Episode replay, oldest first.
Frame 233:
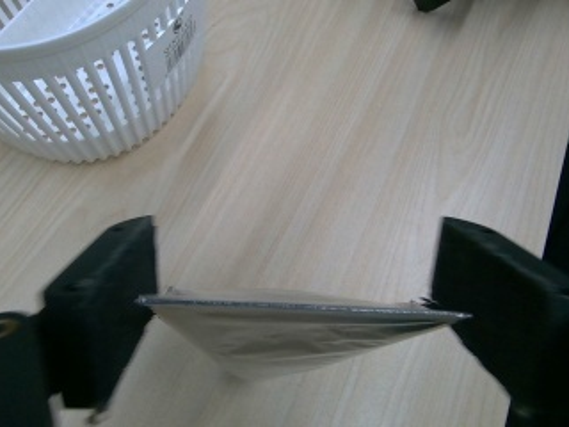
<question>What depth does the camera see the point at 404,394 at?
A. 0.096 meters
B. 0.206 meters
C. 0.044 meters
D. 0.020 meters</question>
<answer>B</answer>
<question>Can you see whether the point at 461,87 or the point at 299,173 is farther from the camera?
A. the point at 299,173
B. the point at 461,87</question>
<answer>B</answer>
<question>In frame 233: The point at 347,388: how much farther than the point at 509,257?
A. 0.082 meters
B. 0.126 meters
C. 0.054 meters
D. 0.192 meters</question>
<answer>B</answer>
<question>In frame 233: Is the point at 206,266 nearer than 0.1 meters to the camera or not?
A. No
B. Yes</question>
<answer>A</answer>
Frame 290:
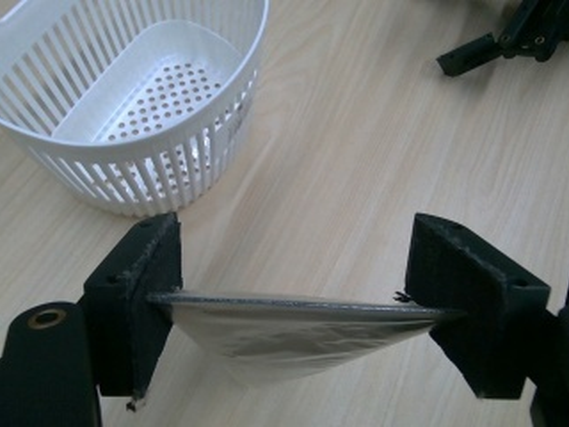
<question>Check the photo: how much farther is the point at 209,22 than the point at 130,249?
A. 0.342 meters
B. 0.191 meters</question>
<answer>B</answer>
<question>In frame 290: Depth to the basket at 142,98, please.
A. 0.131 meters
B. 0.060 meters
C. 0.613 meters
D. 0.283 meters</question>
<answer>D</answer>
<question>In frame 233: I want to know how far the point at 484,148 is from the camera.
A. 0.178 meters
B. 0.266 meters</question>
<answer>B</answer>
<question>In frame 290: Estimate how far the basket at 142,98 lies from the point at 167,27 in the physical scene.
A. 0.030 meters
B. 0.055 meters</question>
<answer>B</answer>
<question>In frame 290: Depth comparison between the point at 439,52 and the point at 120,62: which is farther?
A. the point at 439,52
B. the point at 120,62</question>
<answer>A</answer>
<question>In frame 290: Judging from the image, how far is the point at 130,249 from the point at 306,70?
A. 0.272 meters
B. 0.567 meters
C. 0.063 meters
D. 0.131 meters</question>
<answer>A</answer>
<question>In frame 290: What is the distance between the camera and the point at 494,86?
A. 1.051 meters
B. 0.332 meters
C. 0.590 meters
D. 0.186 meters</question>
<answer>B</answer>
